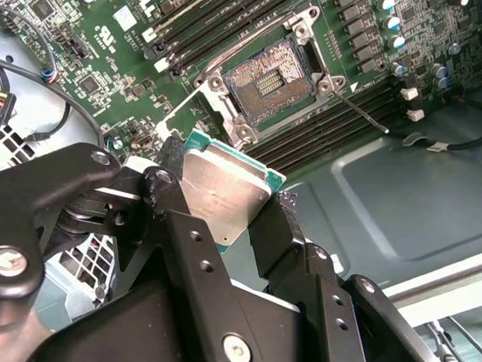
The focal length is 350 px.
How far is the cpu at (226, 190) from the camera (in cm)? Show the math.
Physical span ~ 4.2 cm
Endpoints: (183, 155), (255, 215)
Span in pixels = sqrt((255 - 183)**2 + (215 - 155)**2) = 94 px
Distance from the camera = focal length * physical span / span in pixels = 350 * 4.2 / 94 = 15.6 cm
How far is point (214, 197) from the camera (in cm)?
14.7
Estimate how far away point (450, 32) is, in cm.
24.9
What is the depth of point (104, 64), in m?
0.263
